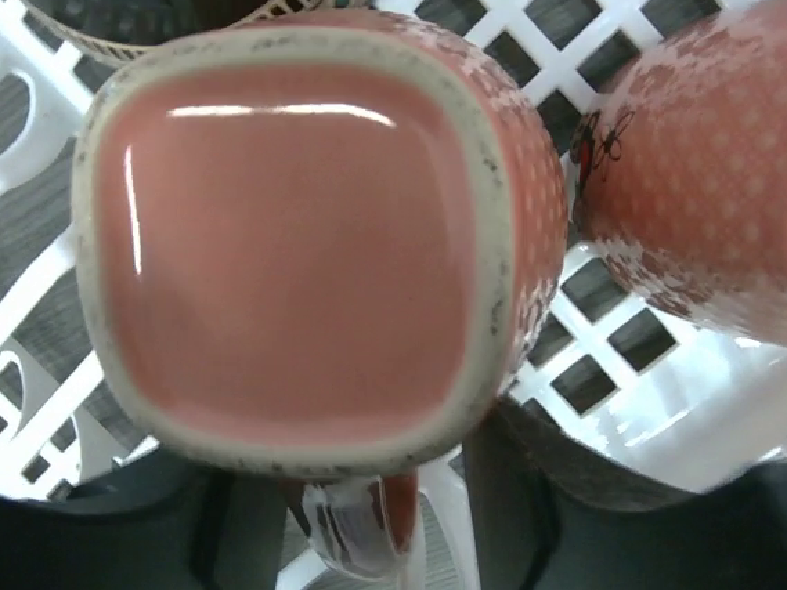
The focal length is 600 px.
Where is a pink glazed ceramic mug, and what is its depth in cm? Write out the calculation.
Position in the image: (320, 198)
Edge pixels: (300, 14), (344, 477)
Span in pixels = √((344 - 300)² + (477 - 14)²) = 465 px
Real span ≈ 5.1 cm
Depth = focal length · real span / span in pixels = 600 · 5.1 / 465 = 6.6 cm
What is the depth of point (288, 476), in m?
0.073
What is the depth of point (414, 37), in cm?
5.9
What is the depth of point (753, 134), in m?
0.077
